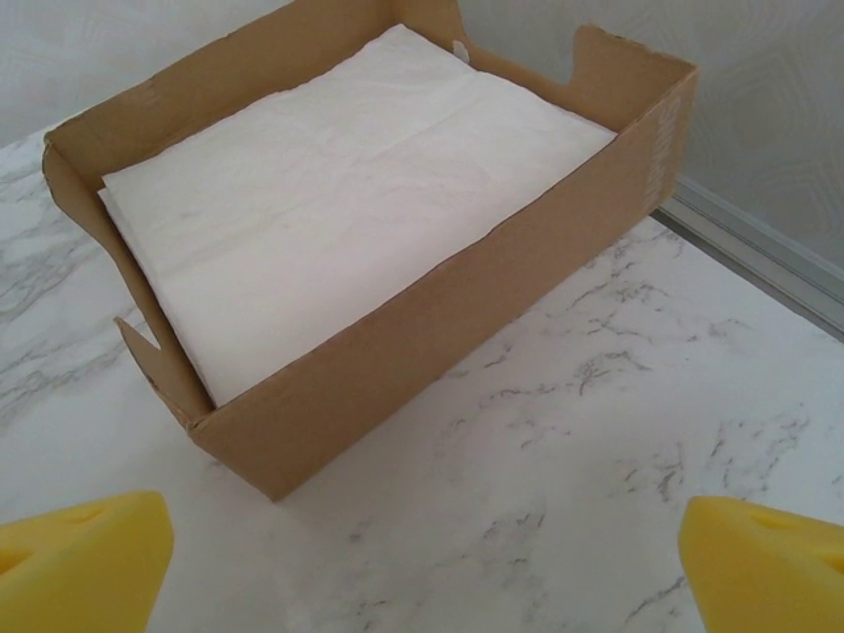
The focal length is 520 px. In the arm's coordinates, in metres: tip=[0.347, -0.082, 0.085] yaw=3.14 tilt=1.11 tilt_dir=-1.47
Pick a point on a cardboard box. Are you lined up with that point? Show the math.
Cardboard box: at (435, 330)
Spot straight below the gripper: (476, 598)
Error right in the image ~ -0.005 m
Error up in the image ~ 0.073 m
Image right, in the arm's axes = (cos(yaw), sin(yaw)) = (cos(3.14), sin(3.14)) = (-1.000, 0.002)
Image up, in the arm's axes = (-sin(yaw), cos(yaw)) = (-0.002, -1.000)
Move = error right * image right + error up * image up = -0.005 * (-1.000, 0.002) + 0.073 * (-0.002, -1.000) = (0.005, -0.073) m
New position = tip + move = (0.347, -0.082) + (0.005, -0.073) = (0.352, -0.155) m
Length of the move = sqrt(0.005**2 + (-0.073)**2) = 0.073 m
Lined up (within 0.02 m)? 0.073 >= 0.02, so no
